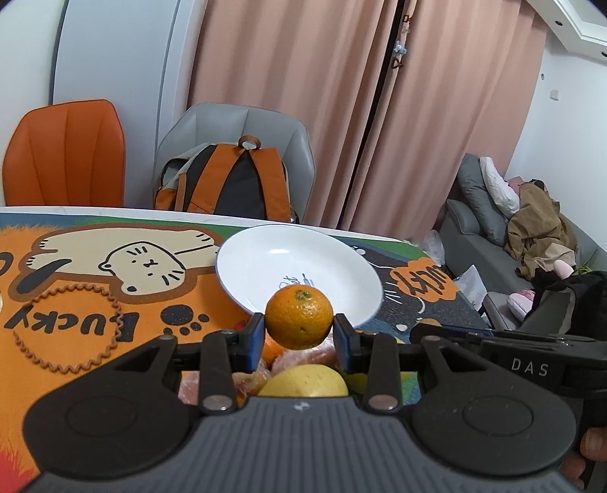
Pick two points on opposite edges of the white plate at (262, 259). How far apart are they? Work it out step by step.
Real size ≈ 20.3 cm
Edge pixels: (216, 261), (381, 284)
Size in pixels = √((381 − 216)² + (284 − 261)²) = 167 px
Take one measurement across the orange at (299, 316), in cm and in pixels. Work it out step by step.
Real size ≈ 3.4 cm
Edge pixels: (299, 284), (299, 349)
Size in pixels = 349 − 284 = 65 px
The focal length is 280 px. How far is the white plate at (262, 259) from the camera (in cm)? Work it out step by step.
Distance from the camera = focal length × real size ÷ size in pixels = 280 × 20.3 ÷ 167 = 34.0 cm
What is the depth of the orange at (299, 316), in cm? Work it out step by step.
Distance from the camera = focal length × real size ÷ size in pixels = 280 × 3.4 ÷ 65 = 14.6 cm
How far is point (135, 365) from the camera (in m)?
0.078
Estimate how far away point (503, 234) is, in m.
1.631
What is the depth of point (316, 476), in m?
0.038
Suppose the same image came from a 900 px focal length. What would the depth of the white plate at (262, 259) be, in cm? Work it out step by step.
Distance from the camera = focal length × real size ÷ size in pixels = 900 × 20.3 ÷ 167 = 109.4 cm
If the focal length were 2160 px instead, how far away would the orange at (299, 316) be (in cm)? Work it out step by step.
Distance from the camera = focal length × real size ÷ size in pixels = 2160 × 3.4 ÷ 65 = 113.0 cm
